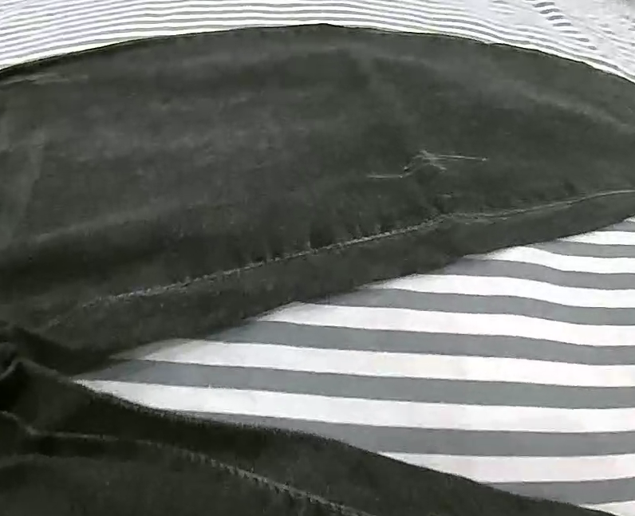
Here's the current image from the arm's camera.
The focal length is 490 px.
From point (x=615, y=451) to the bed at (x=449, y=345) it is 7.6 cm.
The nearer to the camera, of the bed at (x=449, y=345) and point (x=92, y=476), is point (x=92, y=476).
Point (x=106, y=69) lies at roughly 27.9 cm from the camera.
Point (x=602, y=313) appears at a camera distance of 18.4 cm.
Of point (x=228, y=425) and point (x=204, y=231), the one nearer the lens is point (x=228, y=425).
